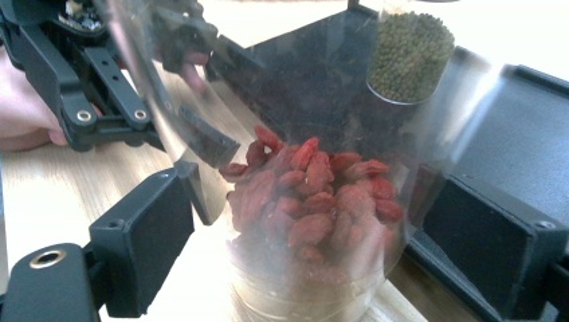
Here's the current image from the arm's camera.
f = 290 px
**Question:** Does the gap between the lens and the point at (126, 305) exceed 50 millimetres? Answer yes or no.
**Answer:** yes

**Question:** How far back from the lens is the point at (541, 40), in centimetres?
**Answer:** 28.8 centimetres

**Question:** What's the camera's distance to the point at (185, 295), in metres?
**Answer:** 0.142 metres

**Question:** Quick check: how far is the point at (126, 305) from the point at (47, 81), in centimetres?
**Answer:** 11.5 centimetres

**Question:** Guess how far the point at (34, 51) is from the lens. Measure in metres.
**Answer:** 0.125 metres

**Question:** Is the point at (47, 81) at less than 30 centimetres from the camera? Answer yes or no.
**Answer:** yes

